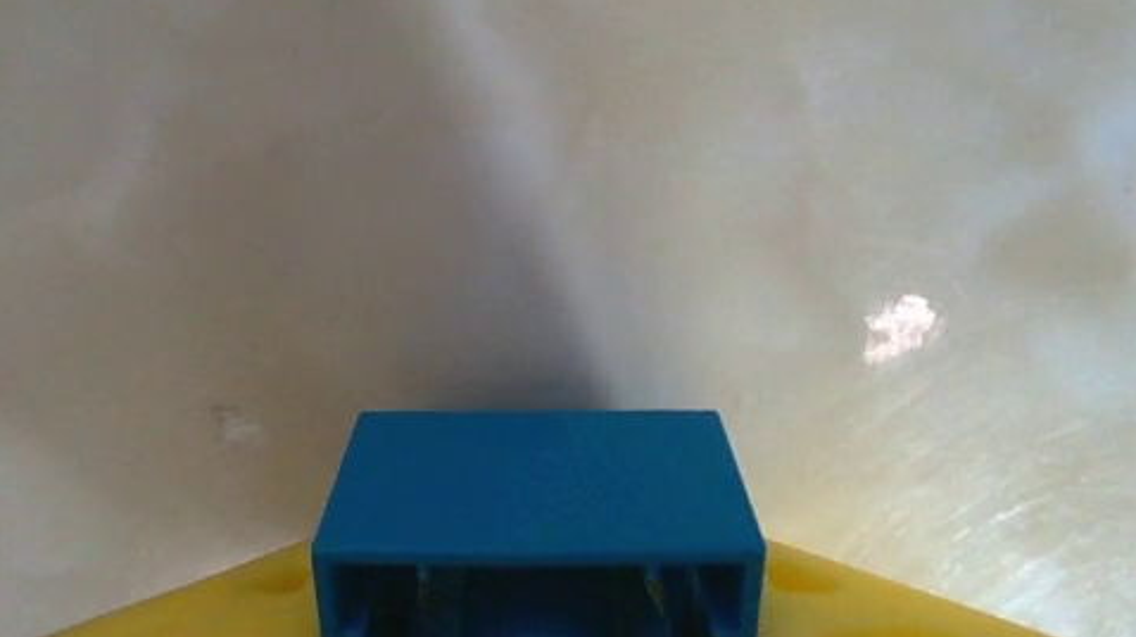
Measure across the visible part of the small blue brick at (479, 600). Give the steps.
True span ≈ 3.2 cm
Endpoints: (319, 600), (759, 600)
Apparent span = 759 − 319 = 440 px
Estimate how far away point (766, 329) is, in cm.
8.9
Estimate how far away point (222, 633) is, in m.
0.07
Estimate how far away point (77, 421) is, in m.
0.10
